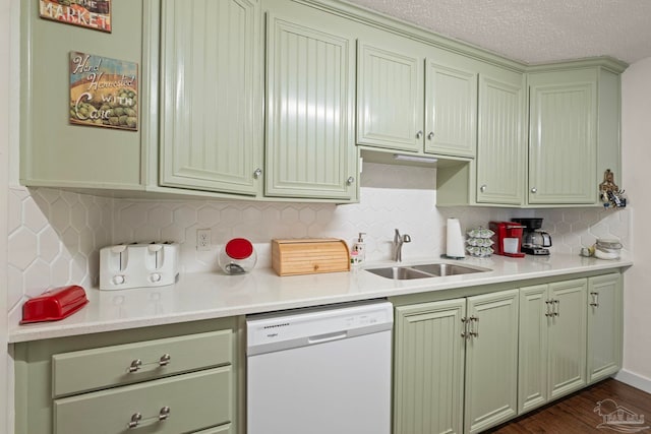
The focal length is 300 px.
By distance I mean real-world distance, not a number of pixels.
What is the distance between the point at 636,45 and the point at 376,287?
2479 millimetres

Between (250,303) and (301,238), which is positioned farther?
(301,238)

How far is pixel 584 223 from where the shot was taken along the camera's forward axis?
2.52m

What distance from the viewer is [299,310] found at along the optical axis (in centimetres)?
122

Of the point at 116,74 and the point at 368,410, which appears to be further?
the point at 368,410

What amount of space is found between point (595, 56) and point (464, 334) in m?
2.25

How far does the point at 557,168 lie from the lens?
2252mm

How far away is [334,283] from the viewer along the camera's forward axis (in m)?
1.47

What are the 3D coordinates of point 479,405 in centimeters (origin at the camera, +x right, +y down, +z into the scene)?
(84, 102, 163)

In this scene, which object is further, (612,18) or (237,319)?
(612,18)

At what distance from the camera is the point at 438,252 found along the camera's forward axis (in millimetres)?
2365

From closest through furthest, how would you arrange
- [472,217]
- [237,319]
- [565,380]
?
[237,319] < [565,380] < [472,217]

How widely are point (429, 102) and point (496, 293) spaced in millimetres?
1183

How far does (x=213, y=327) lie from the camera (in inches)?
42.3

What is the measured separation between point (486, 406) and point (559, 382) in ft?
2.23

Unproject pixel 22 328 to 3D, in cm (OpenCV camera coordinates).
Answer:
(-85, 31, 84)

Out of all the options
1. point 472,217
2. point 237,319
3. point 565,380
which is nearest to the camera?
point 237,319

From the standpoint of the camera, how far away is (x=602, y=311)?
214 cm

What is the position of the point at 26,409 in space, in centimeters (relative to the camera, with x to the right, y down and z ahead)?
(-86, 55, 87)

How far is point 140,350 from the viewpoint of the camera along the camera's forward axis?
0.96 meters

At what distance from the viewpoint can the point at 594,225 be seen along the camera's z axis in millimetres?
2465

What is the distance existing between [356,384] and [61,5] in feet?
5.61

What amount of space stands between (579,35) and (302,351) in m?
2.50
